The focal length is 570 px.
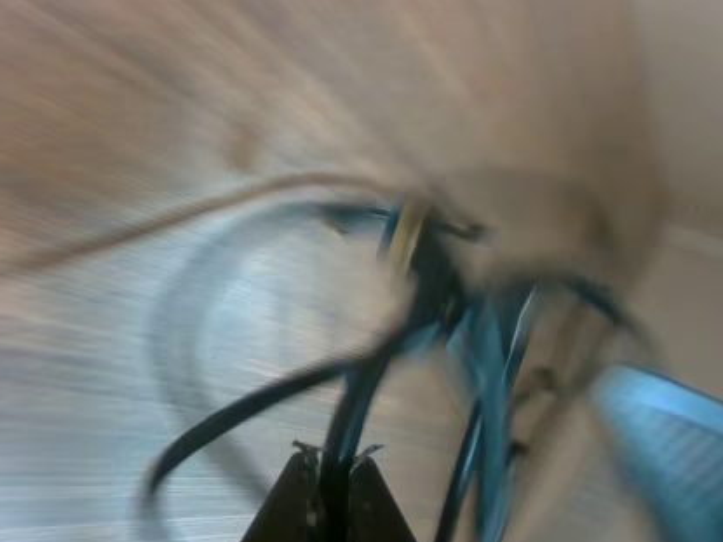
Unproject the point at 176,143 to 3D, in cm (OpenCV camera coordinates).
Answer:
(-7.3, -5.0, 22.0)

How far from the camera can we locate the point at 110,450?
0.807 feet

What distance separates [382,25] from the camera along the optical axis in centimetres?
28.0

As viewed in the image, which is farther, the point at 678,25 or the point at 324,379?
the point at 678,25

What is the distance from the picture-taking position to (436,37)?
31.3cm

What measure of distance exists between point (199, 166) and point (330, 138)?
0.244 ft

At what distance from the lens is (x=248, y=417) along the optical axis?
1.008 ft

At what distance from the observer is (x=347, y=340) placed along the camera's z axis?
1.149ft

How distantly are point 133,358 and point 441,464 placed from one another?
374 millimetres

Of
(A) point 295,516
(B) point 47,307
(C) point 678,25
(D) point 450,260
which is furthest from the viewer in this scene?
(C) point 678,25

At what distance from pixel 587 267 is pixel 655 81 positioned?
0.654ft

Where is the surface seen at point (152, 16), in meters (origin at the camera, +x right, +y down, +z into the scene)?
(-0.074, -0.089, 0.196)

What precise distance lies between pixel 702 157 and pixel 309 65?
57.2 cm

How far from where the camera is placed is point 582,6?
41.8cm

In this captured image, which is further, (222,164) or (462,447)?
(462,447)

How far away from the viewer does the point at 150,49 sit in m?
0.199

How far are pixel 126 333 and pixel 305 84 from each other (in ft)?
0.443

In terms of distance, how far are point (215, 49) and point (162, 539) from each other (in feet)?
0.803

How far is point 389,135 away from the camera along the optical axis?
31.2 centimetres

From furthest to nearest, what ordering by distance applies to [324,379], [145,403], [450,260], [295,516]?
[450,260] → [324,379] → [145,403] → [295,516]

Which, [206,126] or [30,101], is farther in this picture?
[206,126]

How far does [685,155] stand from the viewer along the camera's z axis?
0.667 metres

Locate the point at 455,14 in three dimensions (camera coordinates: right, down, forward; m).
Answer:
(0.051, -0.141, 0.317)
